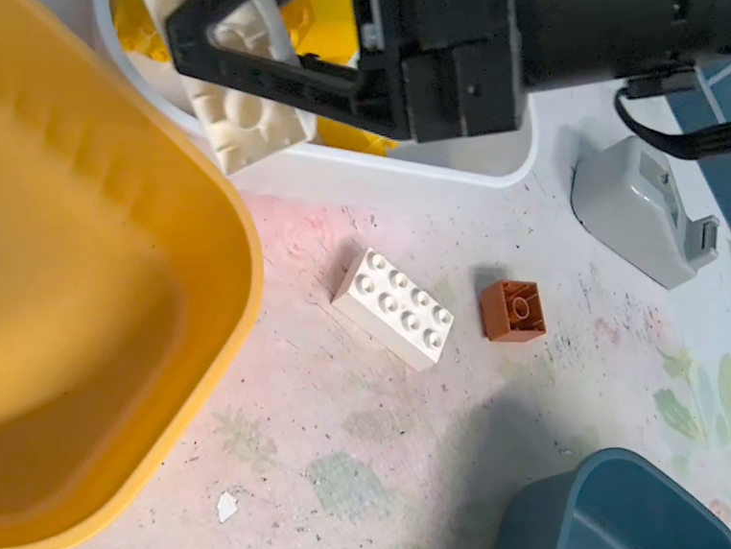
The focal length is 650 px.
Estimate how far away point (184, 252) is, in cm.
29.4
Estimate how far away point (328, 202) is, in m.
0.374
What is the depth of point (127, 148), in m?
0.268
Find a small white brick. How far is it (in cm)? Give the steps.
Position in the image: (378, 300)
Endpoints: (348, 275), (444, 344)
Apparent span = sqrt((444 - 348)^2 + (344 - 275)^2) = 118 px
Physical span ≈ 6.6 cm
Distance from the camera = focal length * physical span / apparent span = 650 * 6.6 / 118 = 36.4 cm
